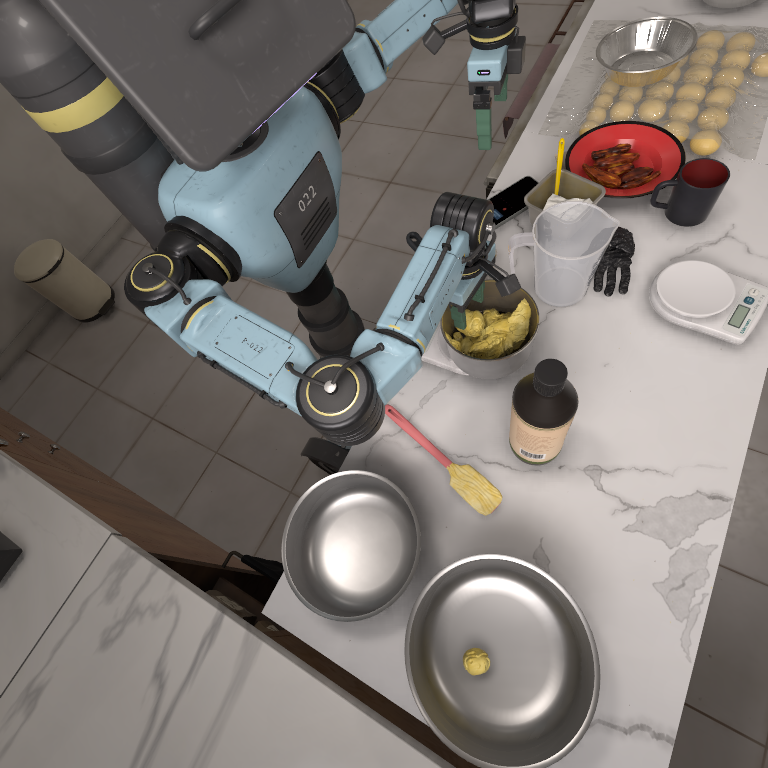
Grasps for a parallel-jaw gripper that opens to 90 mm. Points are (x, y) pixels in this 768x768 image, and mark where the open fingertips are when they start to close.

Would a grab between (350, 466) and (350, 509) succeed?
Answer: Yes

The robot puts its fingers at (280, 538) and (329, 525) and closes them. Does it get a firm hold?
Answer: Yes

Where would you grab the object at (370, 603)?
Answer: [[358, 511], [360, 464]]

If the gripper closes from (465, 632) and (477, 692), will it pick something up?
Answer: Yes

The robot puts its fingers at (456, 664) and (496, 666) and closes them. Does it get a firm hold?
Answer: Yes

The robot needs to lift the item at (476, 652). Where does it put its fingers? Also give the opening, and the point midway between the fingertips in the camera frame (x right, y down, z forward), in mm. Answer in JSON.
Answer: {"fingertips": [[456, 648], [495, 672]], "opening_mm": 61, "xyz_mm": [135, 406, 683]}

